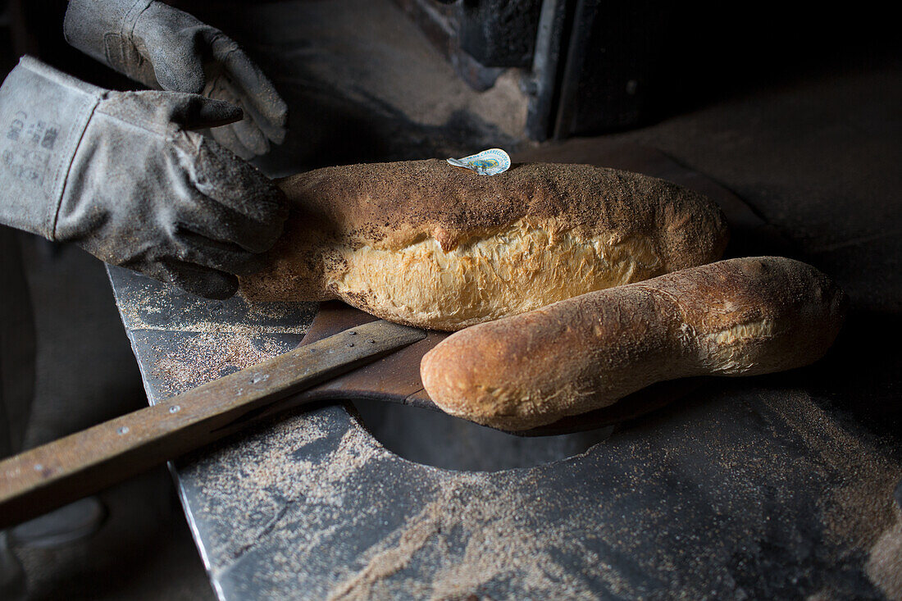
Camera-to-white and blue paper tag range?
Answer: 757 mm.
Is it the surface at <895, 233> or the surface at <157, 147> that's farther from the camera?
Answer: The surface at <895, 233>.
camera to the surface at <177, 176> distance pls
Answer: 623 mm.
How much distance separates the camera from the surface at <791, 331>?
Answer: 668 mm.
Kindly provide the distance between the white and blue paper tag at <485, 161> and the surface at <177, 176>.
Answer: 274 mm.
